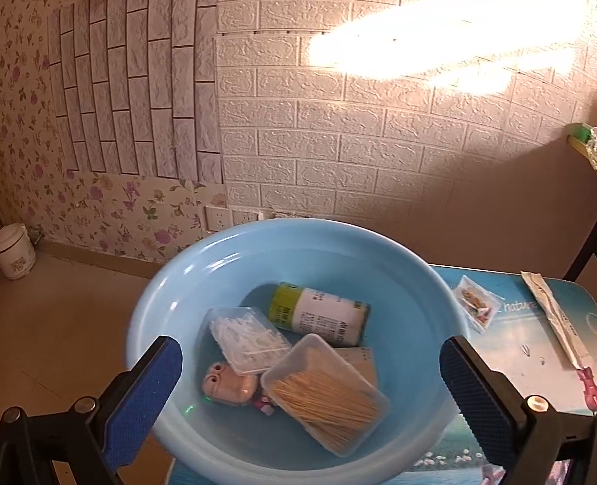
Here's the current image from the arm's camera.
What's the camera's distance to point (431, 5) in cm? Digits only.
45.5
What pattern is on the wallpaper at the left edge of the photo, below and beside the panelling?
It has a floral pattern with purple or pink flowers.
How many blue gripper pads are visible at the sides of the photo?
Two
I want to know how far point (185, 241) is from the camera. Answer in cm. Digits only.
98.5
Which one is closer up, point (109, 245) or the basin @ (191, 271)?
basin @ (191, 271)
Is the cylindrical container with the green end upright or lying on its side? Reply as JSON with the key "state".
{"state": "lying on its side"}
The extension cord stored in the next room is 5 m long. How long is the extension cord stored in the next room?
The extension cord is 5 m long.
